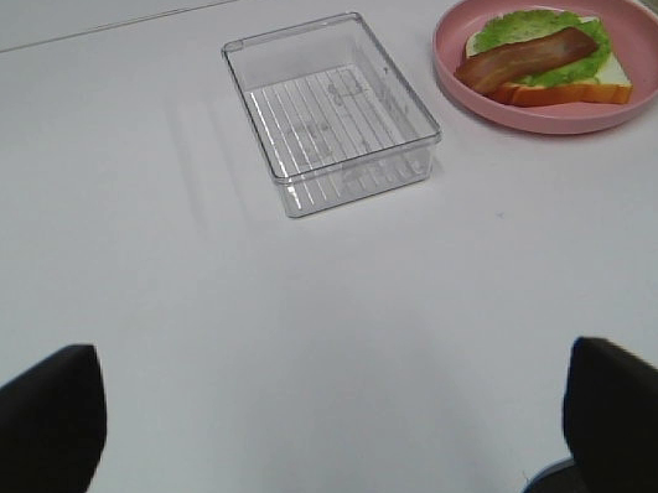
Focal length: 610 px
Tell me how far into the scene the plate at <559, 120> sits, measured from the camera. I need it in centimetres. Roughly is fine. Format: JSON Answer: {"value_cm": 49}
What's the distance from my viewpoint to point <643, 176>? I need it in centimetres. Roughly is fine. Format: JSON Answer: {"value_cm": 48}
distance camera point <171, 254>
I need it in centimetres. Roughly is fine. Format: JSON Answer: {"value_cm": 46}
If you measured from the camera, how much farther would point <254, 8> be than point <519, 488>? I need it in centimetres. Roughly is fine. Format: JSON Answer: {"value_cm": 33}
From where this photo was taken, how far away is point <420, 232>? I need it in centimetres. Roughly is fine. Format: JSON Answer: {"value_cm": 46}
From the viewpoint of this shot, is point <379, 190> under 34 cm away? Format: JSON Answer: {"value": false}
Point <356, 66> — depth? I need it in centimetres. Roughly is fine. Format: JSON Answer: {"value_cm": 59}
